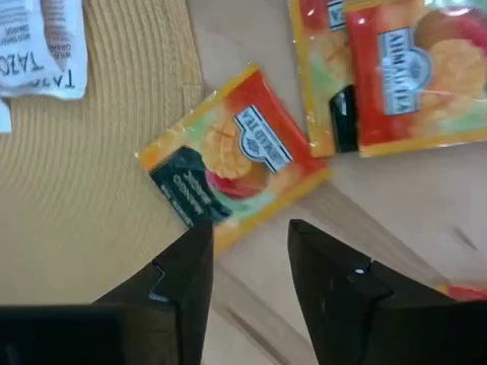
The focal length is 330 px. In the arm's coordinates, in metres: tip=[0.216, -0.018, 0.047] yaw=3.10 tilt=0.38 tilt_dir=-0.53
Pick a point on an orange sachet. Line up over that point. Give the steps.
Orange sachet: at (233, 157)
Going straight down, the gripper lands at: (286, 200)
Offset right in the image ~ -0.026 m
Offset up in the image ~ 0.021 m
Image right, in the arm's axes = (cos(yaw), sin(yaw)) = (cos(3.10), sin(3.10)) = (-0.999, 0.042)
Image up, in the arm's axes = (-sin(yaw), cos(yaw)) = (-0.042, -0.999)
Move = offset right * image right + offset up * image up = -0.026 * (-0.999, 0.042) + 0.021 * (-0.042, -0.999) = (0.025, -0.022) m
Target = tip + move = (0.216, -0.018) + (0.025, -0.022) = (0.241, -0.040) m
Length of the move = sqrt(0.025**2 + (-0.022)**2) = 0.033 m
Lined up to begin with (within 0.02 m)? 0.033 >= 0.02, so no
